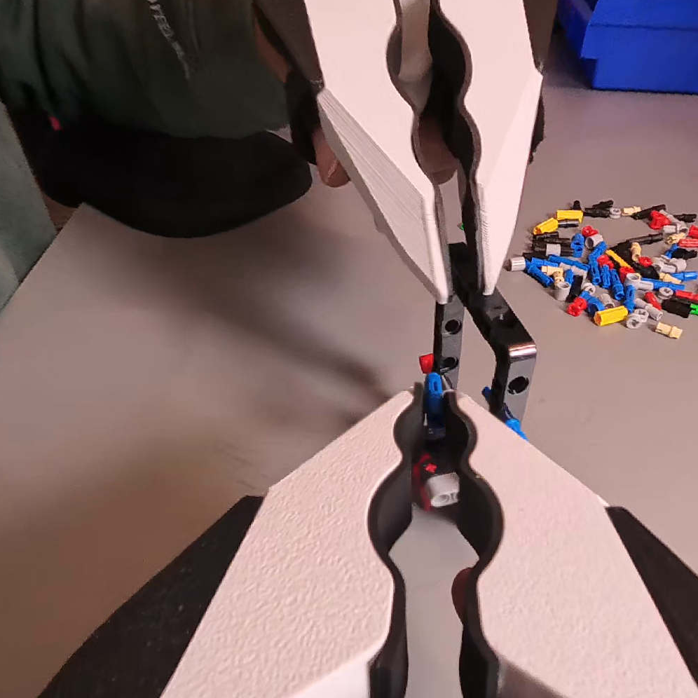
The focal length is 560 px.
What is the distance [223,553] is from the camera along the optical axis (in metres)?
0.085

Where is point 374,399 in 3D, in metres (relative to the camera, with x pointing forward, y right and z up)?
(0.255, 0.013, -0.025)

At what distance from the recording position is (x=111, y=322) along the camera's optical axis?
1.021ft

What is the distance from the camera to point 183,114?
0.389 metres

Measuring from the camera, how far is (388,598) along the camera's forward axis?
7.3cm

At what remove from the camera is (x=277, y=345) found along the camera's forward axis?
0.288 m

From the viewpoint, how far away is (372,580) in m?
0.076

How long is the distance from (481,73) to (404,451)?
0.385 feet

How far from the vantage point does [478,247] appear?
0.506 feet

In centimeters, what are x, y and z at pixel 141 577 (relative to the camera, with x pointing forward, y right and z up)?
(19.6, -6.9, -8.0)

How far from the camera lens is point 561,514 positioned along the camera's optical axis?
8.5 cm

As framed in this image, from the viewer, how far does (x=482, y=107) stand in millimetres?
165

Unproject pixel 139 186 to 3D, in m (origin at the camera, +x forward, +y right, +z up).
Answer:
(0.384, -0.120, 0.090)
